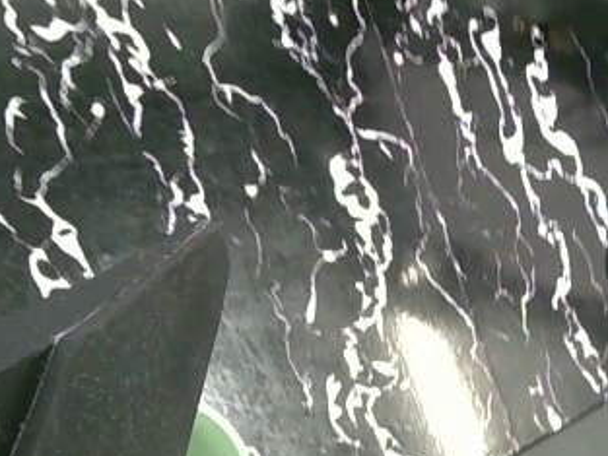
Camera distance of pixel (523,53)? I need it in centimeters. Around 52.7 cm
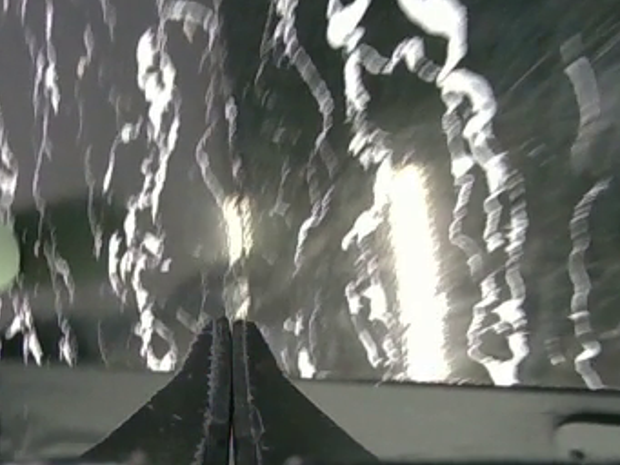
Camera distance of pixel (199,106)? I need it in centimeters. Around 41.0 cm
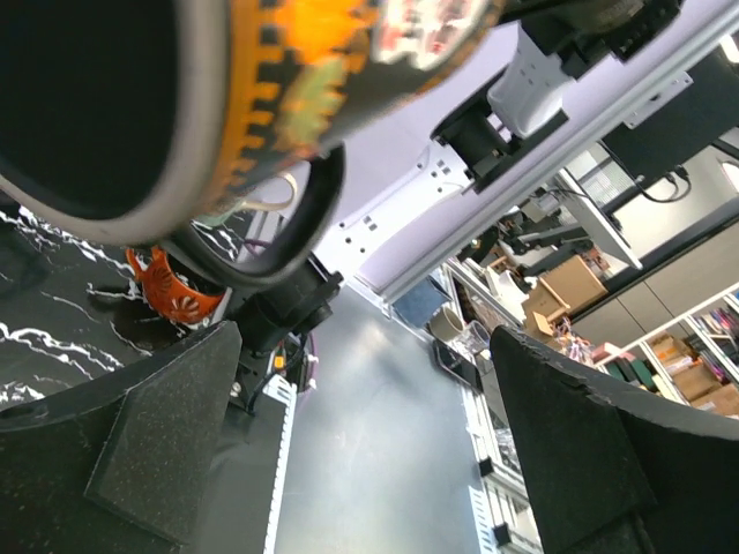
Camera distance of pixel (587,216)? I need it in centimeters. Around 99.2 cm
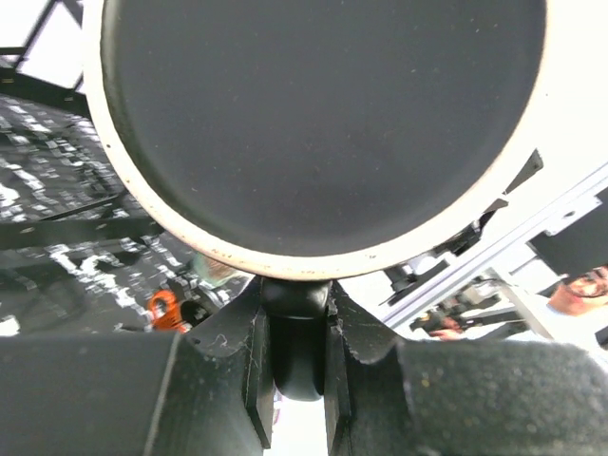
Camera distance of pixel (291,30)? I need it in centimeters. Around 9.6 cm
